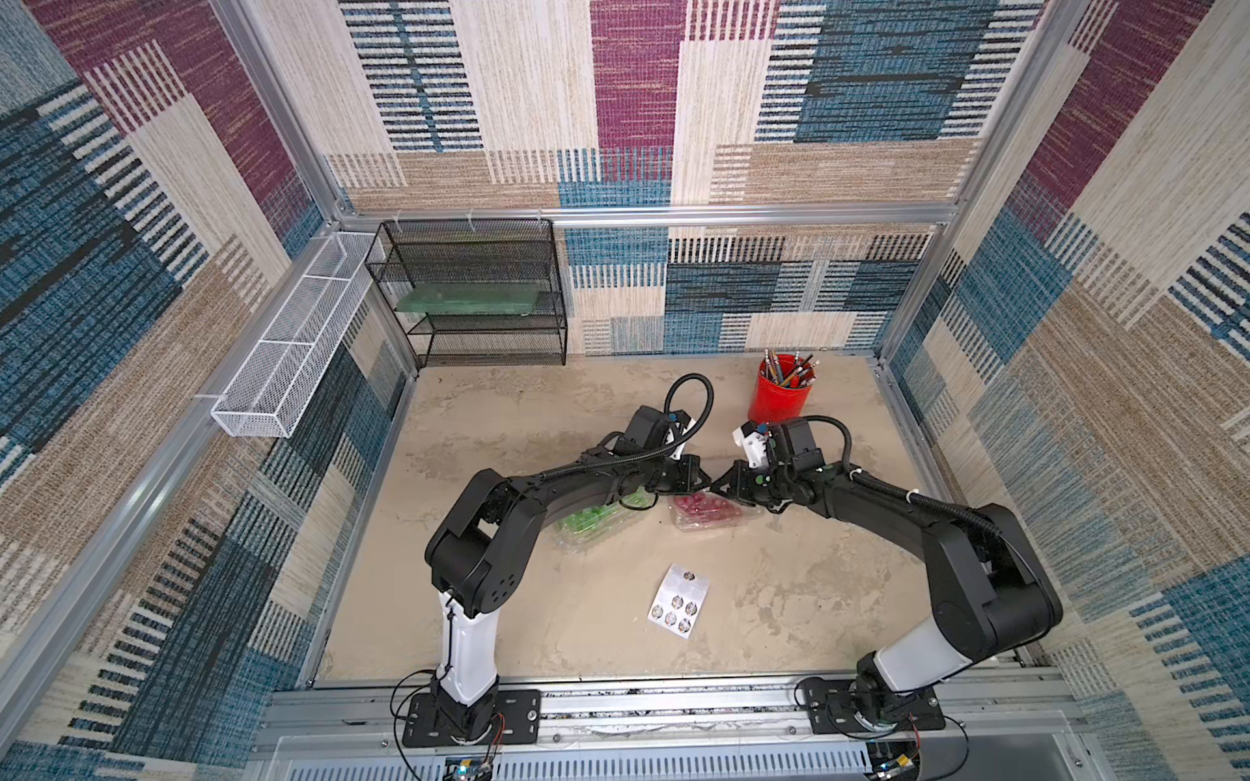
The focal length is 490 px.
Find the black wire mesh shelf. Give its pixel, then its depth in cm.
(491, 293), 99.9 cm
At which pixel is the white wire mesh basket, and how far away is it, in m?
(263, 403), 0.704 m
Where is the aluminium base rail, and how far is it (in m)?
(715, 731), 0.741 m
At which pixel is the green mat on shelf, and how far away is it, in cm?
(430, 299), 99.3 cm
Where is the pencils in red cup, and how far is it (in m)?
(802, 374), 0.985 m
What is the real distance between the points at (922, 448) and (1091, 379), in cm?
42.3
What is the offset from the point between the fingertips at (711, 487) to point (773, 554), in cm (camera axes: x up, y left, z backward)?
-12.3, -11.3, 0.5
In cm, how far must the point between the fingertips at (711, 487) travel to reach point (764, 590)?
20.0
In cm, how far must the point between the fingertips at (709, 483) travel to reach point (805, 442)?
21.7
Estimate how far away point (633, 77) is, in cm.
78.3
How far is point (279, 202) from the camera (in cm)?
81.3
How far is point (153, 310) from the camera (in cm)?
59.1
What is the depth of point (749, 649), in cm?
81.5
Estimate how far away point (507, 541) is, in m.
0.506
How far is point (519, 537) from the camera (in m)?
0.503
